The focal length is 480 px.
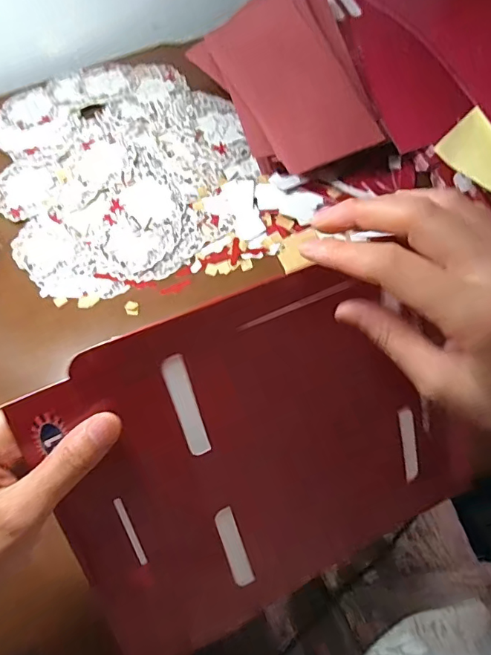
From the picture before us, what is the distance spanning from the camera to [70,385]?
0.21 meters

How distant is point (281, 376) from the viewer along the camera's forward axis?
0.896 feet

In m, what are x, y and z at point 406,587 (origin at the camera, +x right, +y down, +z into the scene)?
(0.151, 0.245, 0.450)

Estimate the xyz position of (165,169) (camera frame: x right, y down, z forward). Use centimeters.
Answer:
(-7.5, -14.7, 44.6)

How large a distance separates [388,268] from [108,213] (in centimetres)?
30.3

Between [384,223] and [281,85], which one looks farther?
[281,85]

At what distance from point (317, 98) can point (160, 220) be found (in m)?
0.18

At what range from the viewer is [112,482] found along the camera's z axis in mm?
230

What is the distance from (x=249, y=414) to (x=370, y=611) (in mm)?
287

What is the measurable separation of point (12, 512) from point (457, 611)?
385mm

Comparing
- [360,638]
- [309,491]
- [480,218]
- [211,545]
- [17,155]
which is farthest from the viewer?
[17,155]

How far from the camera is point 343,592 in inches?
17.62

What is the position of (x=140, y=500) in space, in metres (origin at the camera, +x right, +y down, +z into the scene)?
(-0.054, 0.088, 0.240)

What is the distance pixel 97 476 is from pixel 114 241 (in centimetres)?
24.9

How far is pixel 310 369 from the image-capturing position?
280 mm

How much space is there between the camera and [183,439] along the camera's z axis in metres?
0.24

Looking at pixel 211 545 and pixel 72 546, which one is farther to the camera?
pixel 211 545

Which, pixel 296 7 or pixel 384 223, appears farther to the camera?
pixel 296 7

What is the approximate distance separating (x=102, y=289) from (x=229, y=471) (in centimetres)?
22.3

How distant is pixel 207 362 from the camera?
0.25 metres

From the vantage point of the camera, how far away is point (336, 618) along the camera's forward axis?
42.6 cm

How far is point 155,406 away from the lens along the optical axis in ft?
0.75

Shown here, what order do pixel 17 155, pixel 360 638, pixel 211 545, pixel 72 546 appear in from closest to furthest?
pixel 72 546 < pixel 211 545 < pixel 360 638 < pixel 17 155
